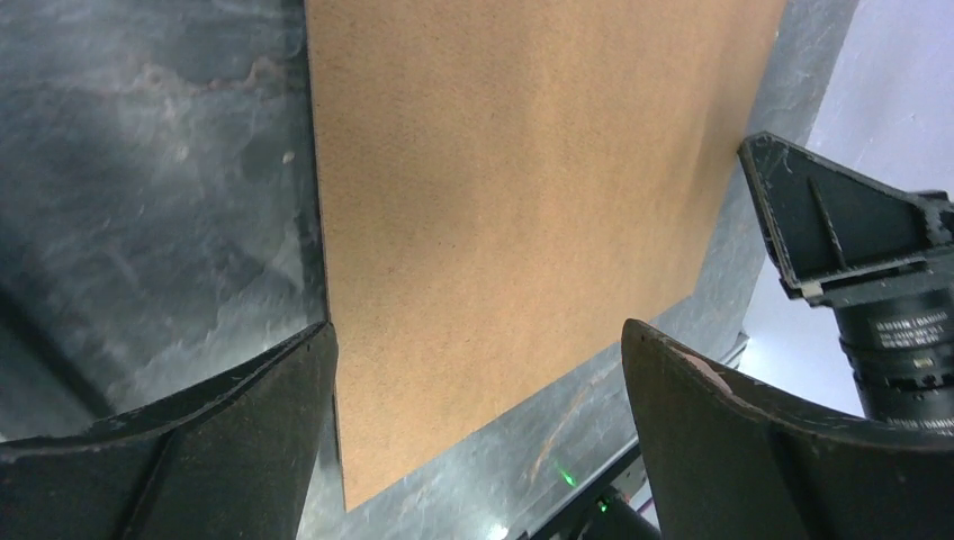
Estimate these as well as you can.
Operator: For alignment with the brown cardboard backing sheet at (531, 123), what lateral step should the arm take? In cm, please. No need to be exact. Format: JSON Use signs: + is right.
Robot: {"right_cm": 2}
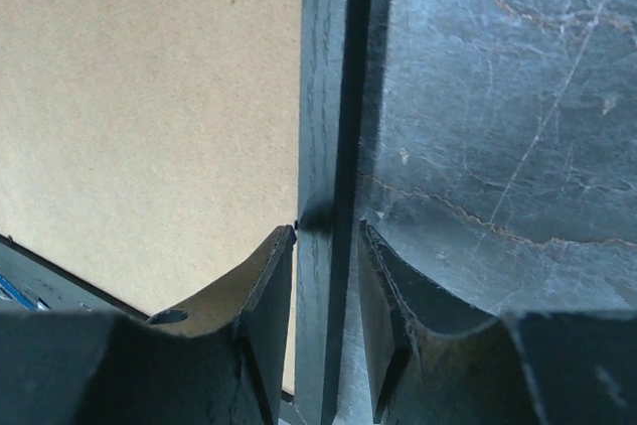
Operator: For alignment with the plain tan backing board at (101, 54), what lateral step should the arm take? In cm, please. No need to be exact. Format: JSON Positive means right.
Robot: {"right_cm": -9}
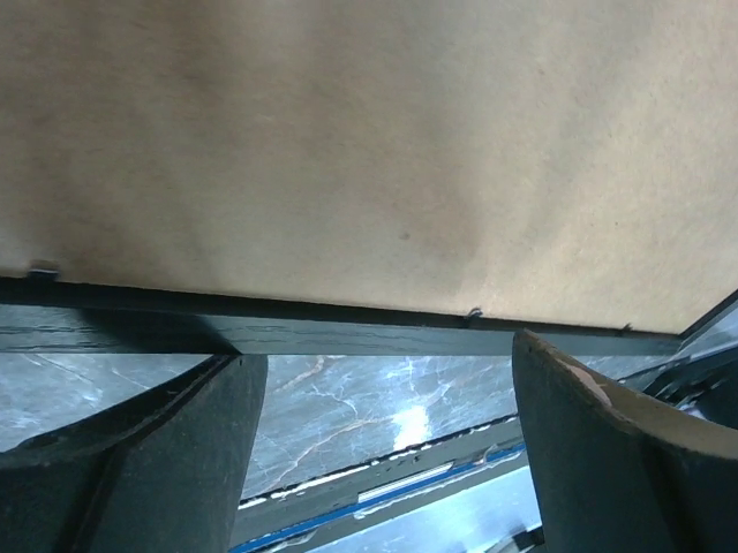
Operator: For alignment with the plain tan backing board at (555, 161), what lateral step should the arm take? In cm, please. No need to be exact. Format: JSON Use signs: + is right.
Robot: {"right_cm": 5}
